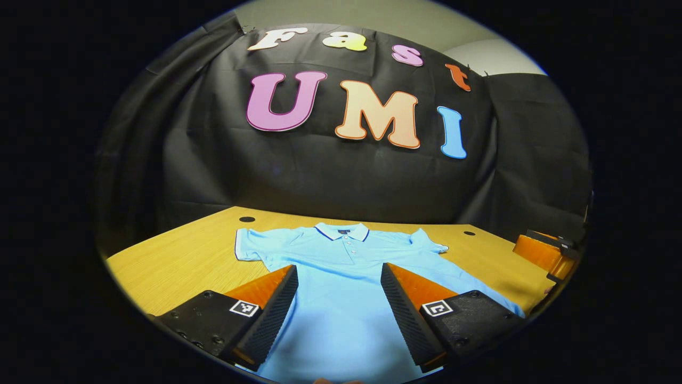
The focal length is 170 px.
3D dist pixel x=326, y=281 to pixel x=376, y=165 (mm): 477
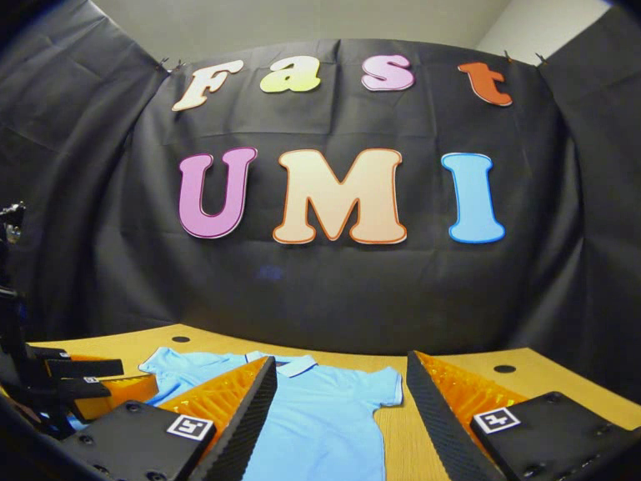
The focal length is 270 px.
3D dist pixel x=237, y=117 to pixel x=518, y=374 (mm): 1151
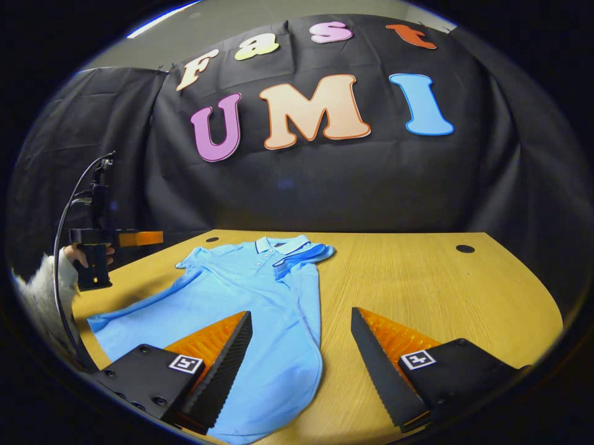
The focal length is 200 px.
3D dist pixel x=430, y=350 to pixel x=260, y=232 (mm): 756
